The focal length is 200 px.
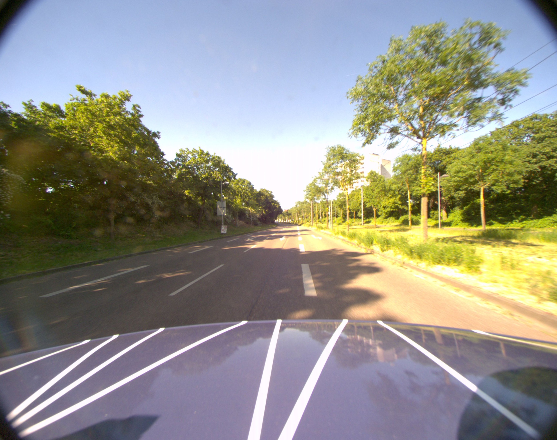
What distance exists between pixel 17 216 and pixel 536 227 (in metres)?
43.7

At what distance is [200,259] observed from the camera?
9171 mm

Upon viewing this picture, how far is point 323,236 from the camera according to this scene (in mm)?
19193

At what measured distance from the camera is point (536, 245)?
32.1 feet

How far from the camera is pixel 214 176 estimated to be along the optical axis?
68.0ft

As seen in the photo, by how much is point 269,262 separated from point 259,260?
55 cm

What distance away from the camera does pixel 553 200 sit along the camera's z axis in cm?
2390

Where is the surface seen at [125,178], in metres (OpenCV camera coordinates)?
(-9.18, -2.58, 11.64)

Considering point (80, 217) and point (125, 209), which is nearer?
point (80, 217)

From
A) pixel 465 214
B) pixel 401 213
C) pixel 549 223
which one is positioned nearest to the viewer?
pixel 549 223

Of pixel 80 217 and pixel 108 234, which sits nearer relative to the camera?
pixel 80 217

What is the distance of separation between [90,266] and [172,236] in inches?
395

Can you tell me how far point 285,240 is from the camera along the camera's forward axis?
16.9 metres

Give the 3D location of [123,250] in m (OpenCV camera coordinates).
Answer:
(-9.18, 1.67, 11.53)

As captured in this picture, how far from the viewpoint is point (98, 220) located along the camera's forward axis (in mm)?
14815

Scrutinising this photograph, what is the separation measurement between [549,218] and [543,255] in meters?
22.7

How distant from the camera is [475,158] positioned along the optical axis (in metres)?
16.2

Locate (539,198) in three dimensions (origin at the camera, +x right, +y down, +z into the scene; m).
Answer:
(29.08, -2.61, 21.91)

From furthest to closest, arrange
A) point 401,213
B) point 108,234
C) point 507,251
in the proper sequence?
point 401,213 > point 108,234 > point 507,251

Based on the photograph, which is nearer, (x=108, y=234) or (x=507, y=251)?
(x=507, y=251)

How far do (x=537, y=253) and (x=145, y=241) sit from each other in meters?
21.4

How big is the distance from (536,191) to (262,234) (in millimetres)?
31841

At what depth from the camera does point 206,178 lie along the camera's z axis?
67.6 feet
